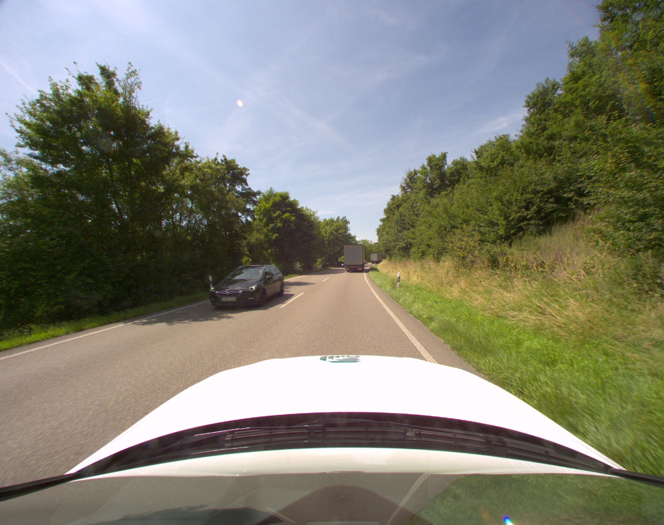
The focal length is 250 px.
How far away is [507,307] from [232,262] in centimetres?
1817

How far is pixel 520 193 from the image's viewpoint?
12.1 m

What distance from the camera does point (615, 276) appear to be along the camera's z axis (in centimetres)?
521

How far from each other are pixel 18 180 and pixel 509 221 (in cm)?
1864

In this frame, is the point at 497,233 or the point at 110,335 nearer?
the point at 110,335

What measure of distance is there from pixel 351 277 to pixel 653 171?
20.9 metres

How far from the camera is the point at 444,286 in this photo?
10.5 metres

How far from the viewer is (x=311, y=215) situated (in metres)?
38.8

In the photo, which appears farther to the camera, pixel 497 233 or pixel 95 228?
pixel 497 233

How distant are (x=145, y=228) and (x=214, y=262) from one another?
536cm

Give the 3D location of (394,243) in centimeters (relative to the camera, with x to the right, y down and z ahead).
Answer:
(912, -271, 3910)

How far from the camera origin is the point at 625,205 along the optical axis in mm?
5075

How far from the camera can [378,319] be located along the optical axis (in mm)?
6649

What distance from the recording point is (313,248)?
151 ft

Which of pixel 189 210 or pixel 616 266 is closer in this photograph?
pixel 616 266

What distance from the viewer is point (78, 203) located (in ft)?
30.0

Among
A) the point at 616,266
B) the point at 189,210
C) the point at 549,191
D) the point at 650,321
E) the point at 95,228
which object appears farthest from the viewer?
the point at 189,210

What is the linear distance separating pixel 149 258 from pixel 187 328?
25.0ft

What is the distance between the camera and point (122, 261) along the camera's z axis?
9.77 meters

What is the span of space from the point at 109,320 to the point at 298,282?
12697 mm

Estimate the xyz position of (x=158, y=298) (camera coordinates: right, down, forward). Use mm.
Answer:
(-6991, 1454, 9752)

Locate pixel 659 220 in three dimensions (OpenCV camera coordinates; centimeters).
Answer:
(621, -78, 478)

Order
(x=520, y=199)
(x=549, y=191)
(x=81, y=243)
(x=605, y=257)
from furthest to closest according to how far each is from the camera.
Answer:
1. (x=520, y=199)
2. (x=549, y=191)
3. (x=81, y=243)
4. (x=605, y=257)
